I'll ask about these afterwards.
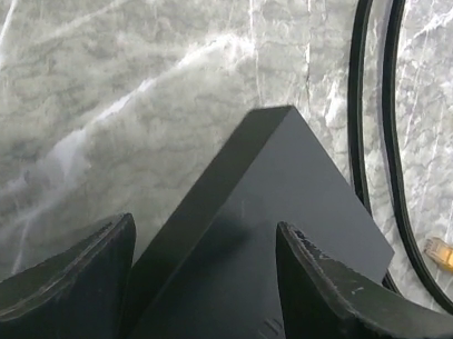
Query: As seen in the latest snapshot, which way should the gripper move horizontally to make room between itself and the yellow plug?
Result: left
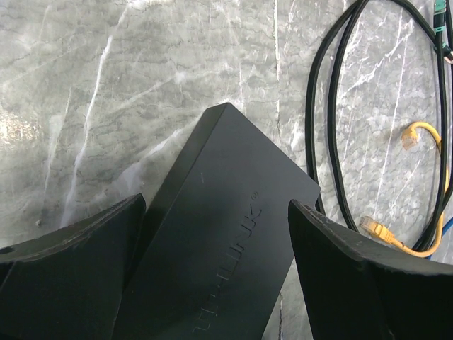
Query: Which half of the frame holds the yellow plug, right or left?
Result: right
